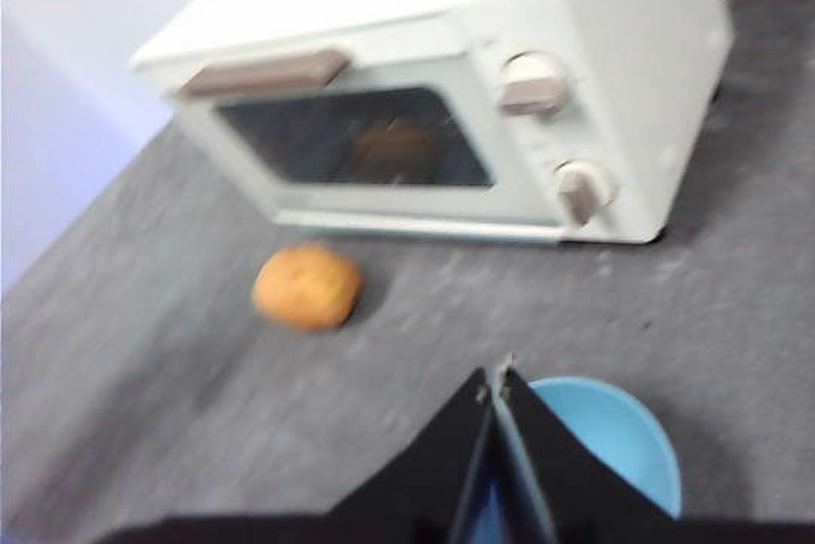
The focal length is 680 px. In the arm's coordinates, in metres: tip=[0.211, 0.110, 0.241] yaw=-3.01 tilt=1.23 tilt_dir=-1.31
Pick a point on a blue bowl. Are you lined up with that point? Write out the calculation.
Blue bowl: pixel (604, 415)
Going straight down, the gripper lands: below the image
Offset right in the image ≈ -0.009 m
Offset up in the image ≈ 0.118 m
Image right, in the arm's axes = (cos(yaw), sin(yaw)) = (cos(-3.01), sin(-3.01)) = (-0.991, -0.131)
Image up, in the arm's axes = (-sin(yaw), cos(yaw)) = (0.131, -0.991)
Move = offset right × image right + offset up × image up = -0.009 × (-0.991, -0.131) + 0.118 × (0.131, -0.991) = (0.024, -0.116) m
New position = tip + move = (0.211, 0.110) + (0.024, -0.116) = (0.235, -0.006) m
Distance to move = √(0.024² + (-0.116)²) = 0.118 m
Lined up (within 0.02 m)? 0.118 ≥ 0.02, so no
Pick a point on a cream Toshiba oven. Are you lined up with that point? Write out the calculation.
Cream Toshiba oven: pixel (490, 67)
Going straight down, the gripper lands: below the image
Offset right in the image ≈ -0.021 m
Offset up in the image ≈ 0.244 m
Image right, in the arm's axes = (cos(yaw), sin(yaw)) = (cos(-3.01), sin(-3.01)) = (-0.991, -0.131)
Image up, in the arm's axes = (-sin(yaw), cos(yaw)) = (0.131, -0.991)
Move = offset right × image right + offset up × image up = -0.021 × (-0.991, -0.131) + 0.244 × (0.131, -0.991) = (0.053, -0.239) m
New position = tip + move = (0.211, 0.110) + (0.053, -0.239) = (0.264, -0.129) m
Distance to move = √(0.053² + (-0.239)²) = 0.245 m
Lined up (within 0.02 m)? 0.245 ≥ 0.02, so no
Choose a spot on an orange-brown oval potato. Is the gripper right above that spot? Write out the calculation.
Orange-brown oval potato: pixel (306, 287)
Going straight down, the gripper lands: below the image
Offset right in the image ≈ -0.207 m
Offset up in the image ≈ 0.263 m
Image right, in the arm's axes = (cos(yaw), sin(yaw)) = (cos(-3.01), sin(-3.01)) = (-0.991, -0.131)
Image up, in the arm's axes = (-sin(yaw), cos(yaw)) = (0.131, -0.991)
Move = offset right × image right + offset up × image up = -0.207 × (-0.991, -0.131) + 0.263 × (0.131, -0.991) = (0.240, -0.234) m
New position = tip + move = (0.211, 0.110) + (0.240, -0.234) = (0.451, -0.124) m
Distance to move = √(0.240² + (-0.234)²) = 0.335 m
Lined up (within 0.02 m)? 0.335 ≥ 0.02, so no
